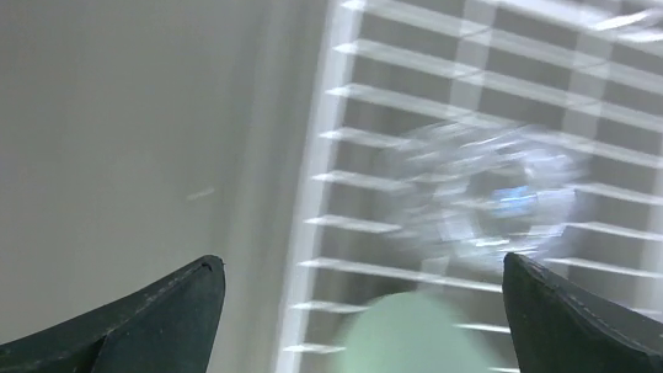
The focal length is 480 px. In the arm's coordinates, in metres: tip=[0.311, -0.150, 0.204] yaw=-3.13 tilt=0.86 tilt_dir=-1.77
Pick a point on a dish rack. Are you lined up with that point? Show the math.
Dish rack: at (465, 15)
Going straight down, the gripper lands at: (300, 221)
Offset right in the image ~ 0.119 m
Offset up in the image ~ 0.147 m
Image right, in the arm's axes = (cos(yaw), sin(yaw)) = (cos(-3.13), sin(-3.13)) = (-1.000, -0.012)
Image up, in the arm's axes = (-sin(yaw), cos(yaw)) = (0.012, -1.000)
Move = offset right * image right + offset up * image up = 0.119 * (-1.000, -0.012) + 0.147 * (0.012, -1.000) = (-0.117, -0.148) m
Goal = tip + move = (0.311, -0.150) + (-0.117, -0.148) = (0.194, -0.298) m
Distance to move = sqrt((-0.117)**2 + (-0.148)**2) = 0.189 m
Lined up (within 0.02 m)? 0.189 >= 0.02, so no
